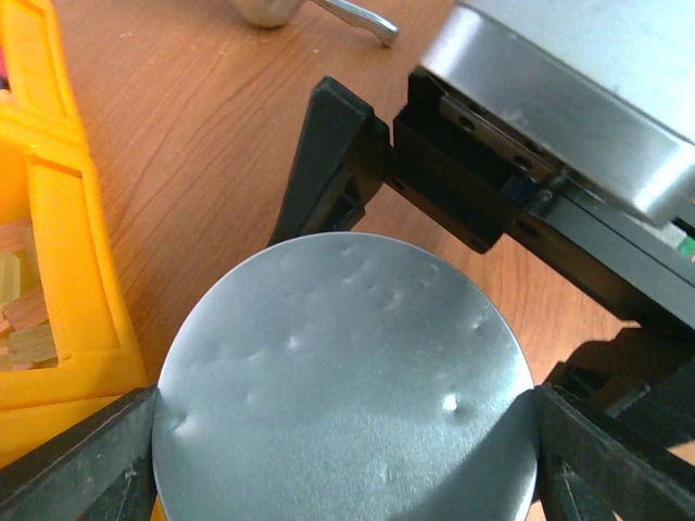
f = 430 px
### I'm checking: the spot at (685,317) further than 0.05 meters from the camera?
yes

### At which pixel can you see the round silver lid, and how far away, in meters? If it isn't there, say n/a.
(348,381), 0.092 meters

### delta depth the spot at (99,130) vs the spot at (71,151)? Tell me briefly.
by 0.053 meters

